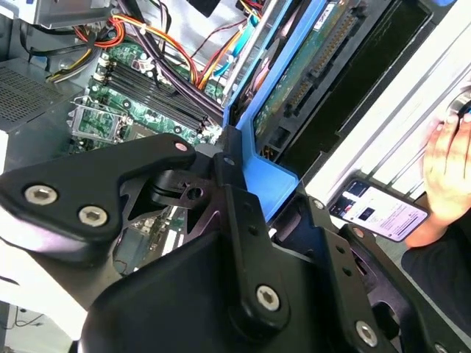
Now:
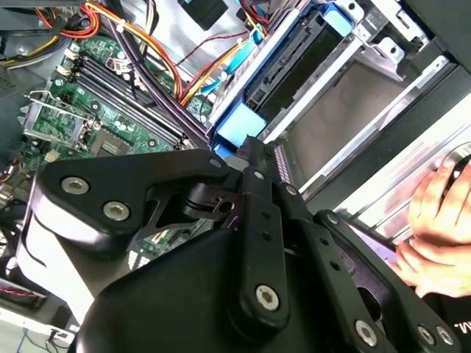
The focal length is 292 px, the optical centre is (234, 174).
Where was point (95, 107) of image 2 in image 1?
[126, 104]
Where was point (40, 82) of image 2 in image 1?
[80, 90]
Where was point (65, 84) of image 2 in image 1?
[100, 88]
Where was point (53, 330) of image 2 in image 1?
hidden
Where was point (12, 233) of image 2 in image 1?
hidden
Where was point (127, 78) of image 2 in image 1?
[150, 75]
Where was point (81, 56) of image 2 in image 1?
[111, 63]
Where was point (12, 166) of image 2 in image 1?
hidden
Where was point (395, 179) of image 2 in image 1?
[403, 134]
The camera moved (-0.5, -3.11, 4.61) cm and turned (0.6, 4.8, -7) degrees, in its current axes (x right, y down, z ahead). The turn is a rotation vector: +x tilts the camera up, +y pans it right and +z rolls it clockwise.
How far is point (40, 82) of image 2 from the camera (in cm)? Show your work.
In image 1: (80, 90)
Lens distortion: small
Without the rotation = (80, 90) rotated by (-0.6, -4.8, 7) degrees = (60, 69)
Disparity in x = 60 − 40 = 20 px
Pixels from centre = 60 − 234 = -174 px
Depth = (focal length × move right − pixels from centre × move ahead) / disparity = (292 × (-0.5) − (-174) × 4.61) / 20 = (-146 − (-802.14)) / 20 = 656.14 / 20 = 32.8 cm
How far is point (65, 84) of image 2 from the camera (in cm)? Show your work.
In image 1: (100, 88)
Lens distortion: small
Without the rotation = (100, 88) rotated by (-0.6, -4.8, 7) degrees = (82, 70)
Disparity in x = 82 − 65 = 17 px
Pixels from centre = 82 − 234 = -152 px
Depth = (focal length × move right − pixels from centre × move ahead) / disparity = (292 × (-0.5) − (-152) × 4.61) / 17 = (-146 − (-700.72)) / 17 = 554.72 / 17 = 32.6 cm
